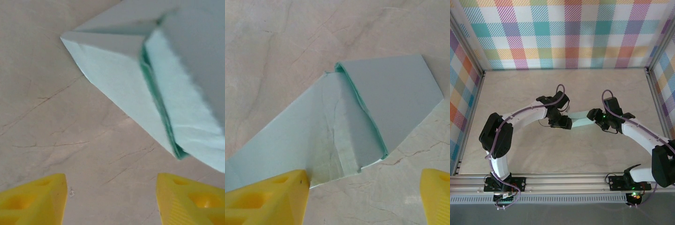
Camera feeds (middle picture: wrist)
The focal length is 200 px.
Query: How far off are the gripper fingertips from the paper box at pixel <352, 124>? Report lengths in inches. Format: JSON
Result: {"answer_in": 1.2}
